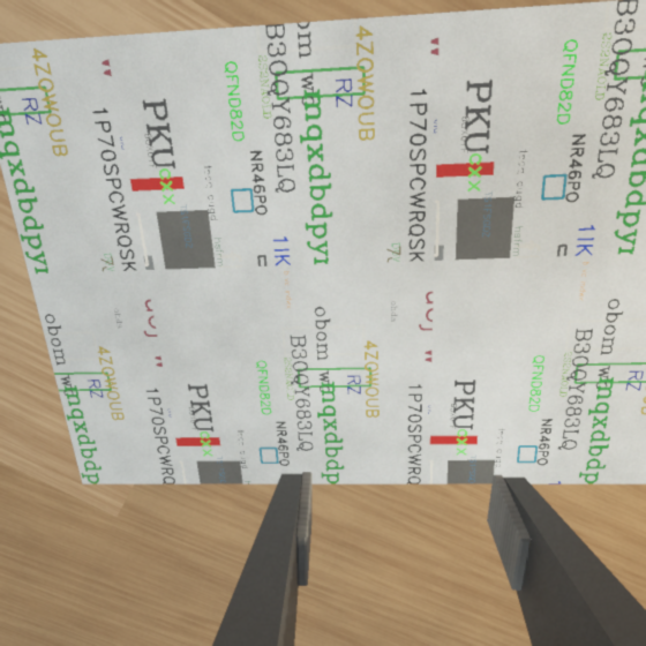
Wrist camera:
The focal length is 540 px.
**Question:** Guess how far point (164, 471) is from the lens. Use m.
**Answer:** 0.281 m

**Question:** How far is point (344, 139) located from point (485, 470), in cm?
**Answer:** 17.2 cm

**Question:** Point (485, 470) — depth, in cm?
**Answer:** 26.8 cm

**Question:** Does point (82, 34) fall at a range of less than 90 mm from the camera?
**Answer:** nope

